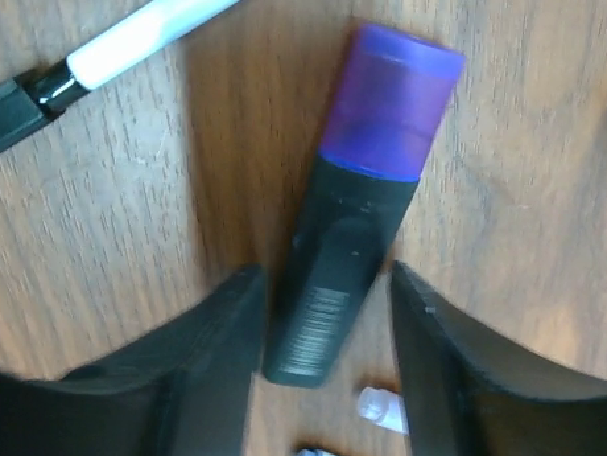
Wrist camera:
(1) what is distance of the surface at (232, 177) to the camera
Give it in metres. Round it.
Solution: That's 0.14 metres.
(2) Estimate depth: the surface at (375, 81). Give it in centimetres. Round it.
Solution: It's 12 centimetres away.
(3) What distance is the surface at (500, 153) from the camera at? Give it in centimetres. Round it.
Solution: 14 centimetres from the camera.
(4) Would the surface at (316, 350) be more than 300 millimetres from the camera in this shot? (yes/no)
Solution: No
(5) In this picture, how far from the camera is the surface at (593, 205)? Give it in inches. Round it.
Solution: Depth: 6 inches.
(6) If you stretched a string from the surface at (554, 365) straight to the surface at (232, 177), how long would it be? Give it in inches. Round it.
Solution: It comes to 4 inches.
